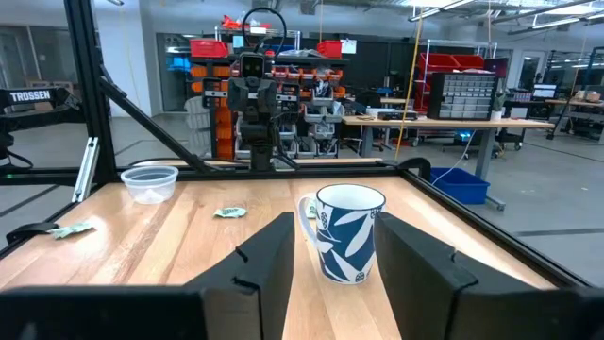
With respect to the gripper tips, the lateral displacement of the blue-and-white mug near (351, 197) is 51 millimeters to the right.
Only counting the approach direction, the blue-and-white mug near (351, 197) is forward of the fingertip plane by 265 millimeters.
